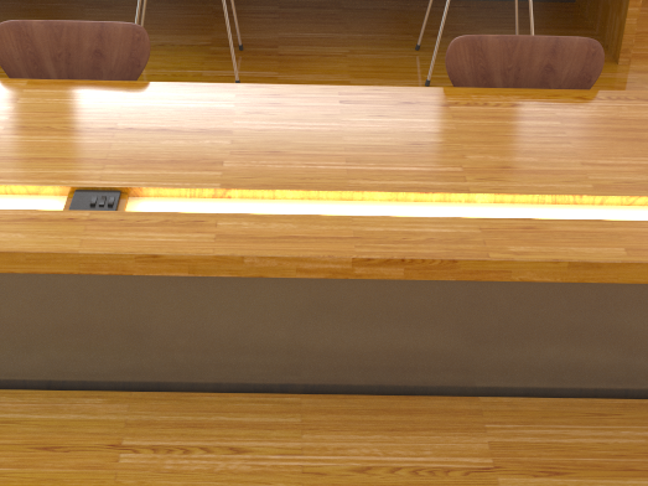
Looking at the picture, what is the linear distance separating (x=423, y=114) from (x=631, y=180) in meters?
0.49

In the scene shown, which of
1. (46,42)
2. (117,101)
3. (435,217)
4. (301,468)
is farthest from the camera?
(46,42)

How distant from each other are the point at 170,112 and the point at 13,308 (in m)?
0.64

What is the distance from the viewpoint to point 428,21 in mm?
4711

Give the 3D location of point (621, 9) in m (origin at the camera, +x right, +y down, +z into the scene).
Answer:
(1.17, -0.92, 4.33)

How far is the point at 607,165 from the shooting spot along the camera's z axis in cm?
231

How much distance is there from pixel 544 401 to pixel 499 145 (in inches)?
22.1

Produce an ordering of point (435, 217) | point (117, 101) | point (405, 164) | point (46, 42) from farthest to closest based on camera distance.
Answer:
point (46, 42), point (117, 101), point (405, 164), point (435, 217)

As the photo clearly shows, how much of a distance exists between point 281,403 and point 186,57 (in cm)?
245

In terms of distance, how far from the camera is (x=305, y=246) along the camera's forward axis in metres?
1.99

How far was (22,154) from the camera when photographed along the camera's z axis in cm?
225

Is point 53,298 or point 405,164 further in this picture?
point 405,164

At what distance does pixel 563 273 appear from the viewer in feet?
6.58

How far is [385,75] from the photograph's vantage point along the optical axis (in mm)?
4198

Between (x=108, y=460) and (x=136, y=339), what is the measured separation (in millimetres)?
235

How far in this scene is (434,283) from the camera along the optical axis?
2022 mm

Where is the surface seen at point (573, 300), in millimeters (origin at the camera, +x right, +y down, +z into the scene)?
(459, 105, 2052)

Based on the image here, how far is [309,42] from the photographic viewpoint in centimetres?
446

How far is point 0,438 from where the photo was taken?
6.53ft

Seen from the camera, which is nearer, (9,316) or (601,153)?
(9,316)

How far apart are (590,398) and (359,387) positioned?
444 millimetres

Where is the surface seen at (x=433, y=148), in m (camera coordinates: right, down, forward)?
(0.23, -0.20, 2.35)

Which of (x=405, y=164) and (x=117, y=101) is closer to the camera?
(x=405, y=164)
